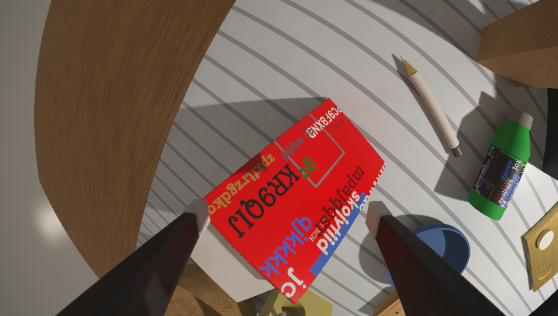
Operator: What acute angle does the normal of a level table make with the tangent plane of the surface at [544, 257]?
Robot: Approximately 90°
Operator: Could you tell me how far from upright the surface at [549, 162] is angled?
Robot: Approximately 0°
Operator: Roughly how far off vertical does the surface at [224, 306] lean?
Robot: Approximately 7°
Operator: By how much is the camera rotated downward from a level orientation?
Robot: Approximately 65°
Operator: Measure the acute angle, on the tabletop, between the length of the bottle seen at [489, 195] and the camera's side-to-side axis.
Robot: Approximately 76°
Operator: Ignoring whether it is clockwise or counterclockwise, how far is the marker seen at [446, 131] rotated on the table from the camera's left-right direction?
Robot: Approximately 51°
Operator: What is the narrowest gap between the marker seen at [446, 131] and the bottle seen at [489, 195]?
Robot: Approximately 2.8 centimetres
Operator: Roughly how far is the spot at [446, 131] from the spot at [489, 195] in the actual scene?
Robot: Approximately 7.9 centimetres
